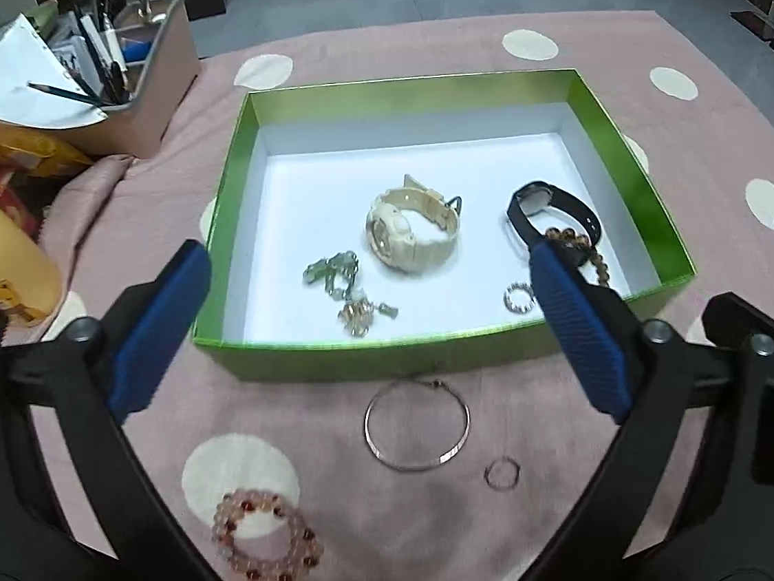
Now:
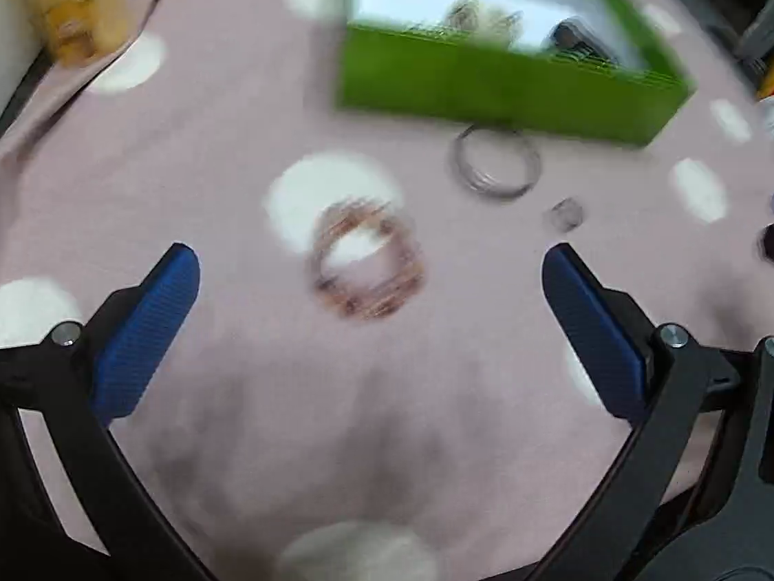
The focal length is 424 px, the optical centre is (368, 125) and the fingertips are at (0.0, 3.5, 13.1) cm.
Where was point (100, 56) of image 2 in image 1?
[39, 320]
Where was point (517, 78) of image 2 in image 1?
[432, 353]
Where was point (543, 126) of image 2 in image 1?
[481, 368]
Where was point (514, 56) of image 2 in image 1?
[421, 344]
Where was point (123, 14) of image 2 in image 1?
[49, 273]
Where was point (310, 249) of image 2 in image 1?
[214, 526]
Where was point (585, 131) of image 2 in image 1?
[538, 355]
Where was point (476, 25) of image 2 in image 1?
[395, 243]
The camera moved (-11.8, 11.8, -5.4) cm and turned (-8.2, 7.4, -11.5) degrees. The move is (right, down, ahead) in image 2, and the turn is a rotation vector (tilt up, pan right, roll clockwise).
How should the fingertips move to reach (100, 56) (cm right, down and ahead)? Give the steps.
Match in image 1: (39, 320)
Lens distortion: too large to triangulate
Depth by eye ~ 26.5 cm
Right of the camera ~ -19.9 cm
Down from the camera ~ -5.1 cm
Offset = (right, down, depth) - fingertips = (-19.9, -5.1, 26.5) - (0.0, 3.5, 13.1) = (-19.9, -8.6, 13.4) cm
Between the fingers? no
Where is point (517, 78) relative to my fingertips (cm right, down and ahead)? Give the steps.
Match in image 1: (432, 353)
Lens distortion: too large to triangulate
Depth by eye ~ 25.8 cm
Right of the camera ~ 9.5 cm
Down from the camera ~ -3.0 cm
Offset = (right, down, depth) - fingertips = (9.5, -3.0, 25.8) - (0.0, 3.5, 13.1) = (9.5, -6.5, 12.7) cm
Between the fingers? no
